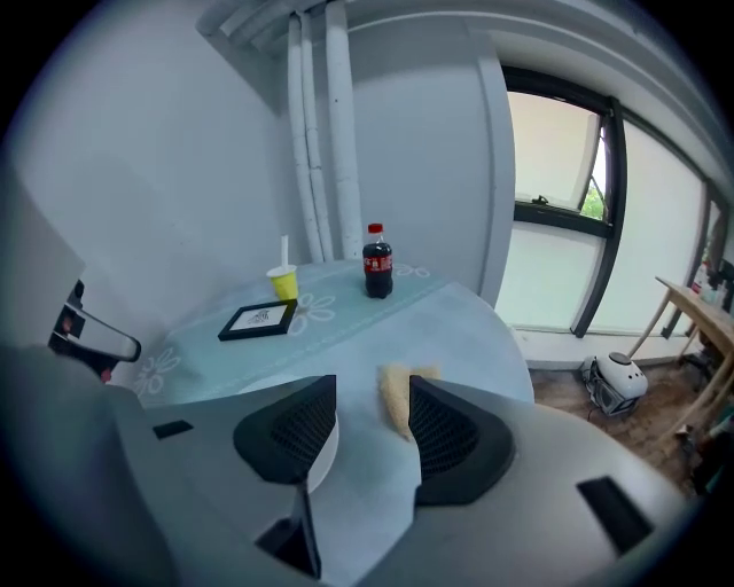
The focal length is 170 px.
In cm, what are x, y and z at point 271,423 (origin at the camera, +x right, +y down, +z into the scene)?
(-3.3, 4.5, 4.7)

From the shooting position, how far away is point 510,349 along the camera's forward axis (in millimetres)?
217

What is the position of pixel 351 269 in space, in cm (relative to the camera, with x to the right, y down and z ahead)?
(-5.3, -7.8, 57.0)

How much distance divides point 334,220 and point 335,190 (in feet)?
0.38

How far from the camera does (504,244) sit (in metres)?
0.62

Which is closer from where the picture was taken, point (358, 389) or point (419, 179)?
point (358, 389)

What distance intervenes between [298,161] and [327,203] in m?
0.21

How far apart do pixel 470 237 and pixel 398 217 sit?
333 mm

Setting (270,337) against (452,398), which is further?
(270,337)

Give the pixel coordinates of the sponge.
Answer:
[398,396]

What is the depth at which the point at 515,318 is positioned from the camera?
1038 millimetres

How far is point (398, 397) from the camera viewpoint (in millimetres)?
161

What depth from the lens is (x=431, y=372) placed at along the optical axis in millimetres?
183

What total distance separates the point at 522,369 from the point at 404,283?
0.32m

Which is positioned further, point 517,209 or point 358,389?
point 517,209

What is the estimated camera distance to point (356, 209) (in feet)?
1.97

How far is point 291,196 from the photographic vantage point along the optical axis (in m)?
0.83

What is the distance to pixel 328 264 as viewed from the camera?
0.65 metres
